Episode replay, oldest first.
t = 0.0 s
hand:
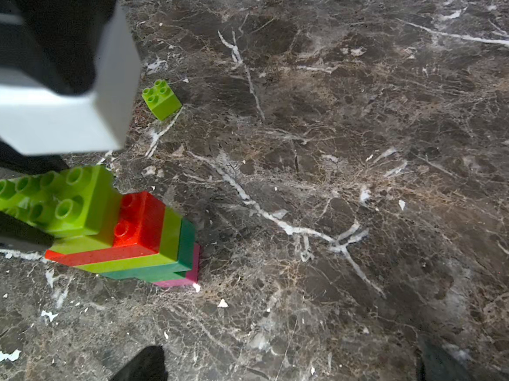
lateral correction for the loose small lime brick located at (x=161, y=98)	left
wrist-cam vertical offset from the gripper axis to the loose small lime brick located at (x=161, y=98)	up: 2.7 cm
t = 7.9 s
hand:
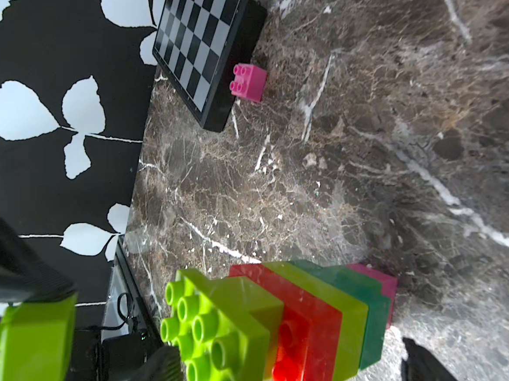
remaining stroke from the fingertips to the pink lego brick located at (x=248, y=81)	25.3 cm
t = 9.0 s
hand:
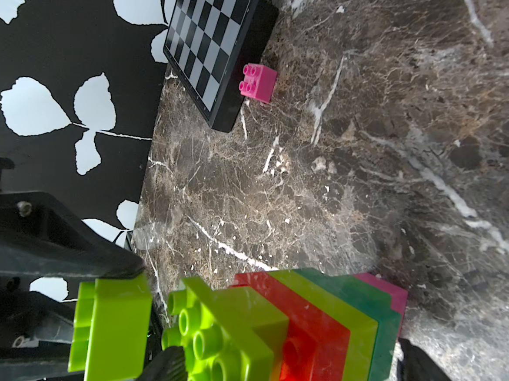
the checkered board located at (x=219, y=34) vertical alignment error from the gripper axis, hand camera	up: 8.8 cm
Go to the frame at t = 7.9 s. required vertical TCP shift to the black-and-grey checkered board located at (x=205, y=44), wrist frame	up: 7.8 cm
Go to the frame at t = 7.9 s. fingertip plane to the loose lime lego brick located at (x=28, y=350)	1.3 cm
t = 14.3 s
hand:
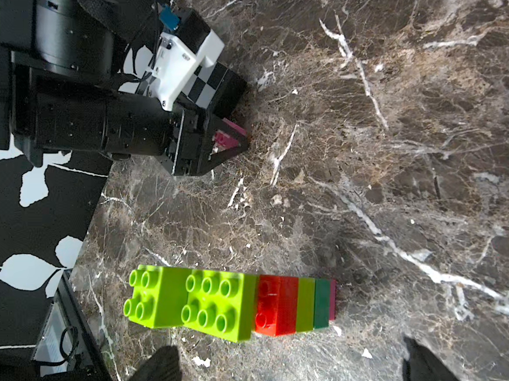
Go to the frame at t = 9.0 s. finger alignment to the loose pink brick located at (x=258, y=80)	left: 3.3 cm, then up: 4.8 cm
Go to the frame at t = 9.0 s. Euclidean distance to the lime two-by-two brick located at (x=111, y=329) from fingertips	6.9 cm
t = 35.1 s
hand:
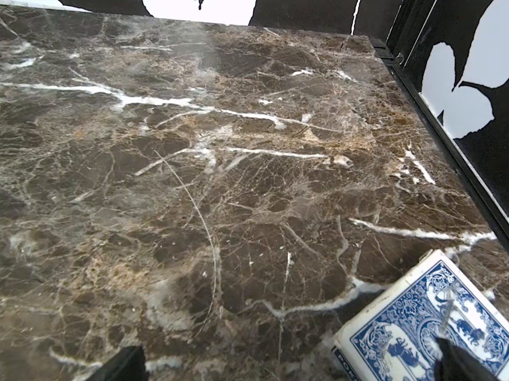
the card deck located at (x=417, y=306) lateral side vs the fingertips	right
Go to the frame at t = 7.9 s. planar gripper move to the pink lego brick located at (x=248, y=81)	left: 4.4 cm, then up: 4.8 cm
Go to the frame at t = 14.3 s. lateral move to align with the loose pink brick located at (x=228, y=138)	left: 7.4 cm
